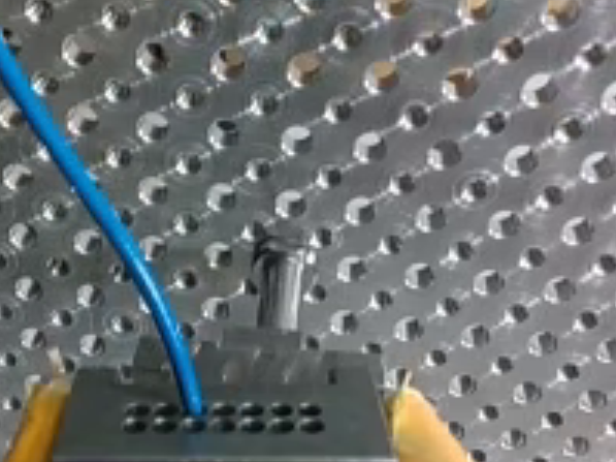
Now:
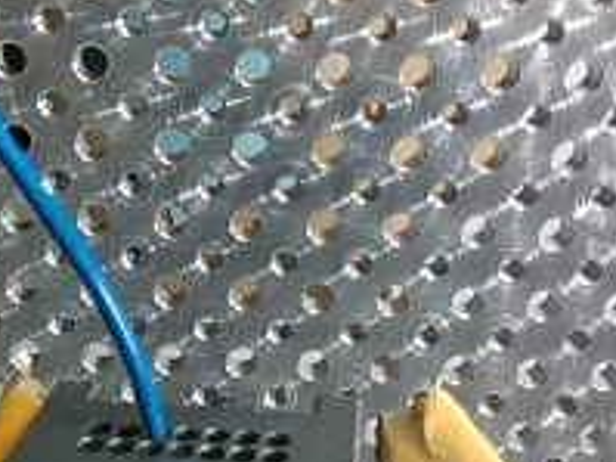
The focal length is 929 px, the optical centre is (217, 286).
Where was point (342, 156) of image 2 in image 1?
[405, 6]
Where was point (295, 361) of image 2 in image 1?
[343, 205]
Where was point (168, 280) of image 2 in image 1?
[224, 120]
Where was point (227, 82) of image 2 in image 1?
out of view
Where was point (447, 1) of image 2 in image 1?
out of view
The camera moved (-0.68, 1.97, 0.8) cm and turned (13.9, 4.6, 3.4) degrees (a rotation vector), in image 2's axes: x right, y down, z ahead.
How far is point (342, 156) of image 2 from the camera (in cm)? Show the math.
Match in image 1: (405, 6)
Lens distortion: small
Without the rotation = (405, 6) rotated by (-13.9, -4.6, -3.4) degrees = (312, 233)
Disparity in y = 233 - 156 = 77 px
Pixels from centre = 233 - 286 = -53 px
Depth = (focal length * move down - pixels from centre * move ahead) / disparity = (929 * 1.97 - (-53) * 0.8) / 77 = (1830.13 - (-42.4)) / 77 = 1872.53 / 77 = 24.3 cm
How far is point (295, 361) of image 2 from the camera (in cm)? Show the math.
Match in image 1: (343, 205)
Lens distortion: small
Without the rotation = (343, 205) rotated by (-13.9, -4.6, -3.4) degrees = (270, 426)
Disparity in y = 426 - 361 = 65 px
Pixels from centre = 426 - 286 = 140 px
Depth = (focal length * move down - pixels from centre * move ahead) / disparity = (929 * 1.97 - 140 * 0.8) / 65 = (1830.13 - 112) / 65 = 1718.13 / 65 = 26.4 cm
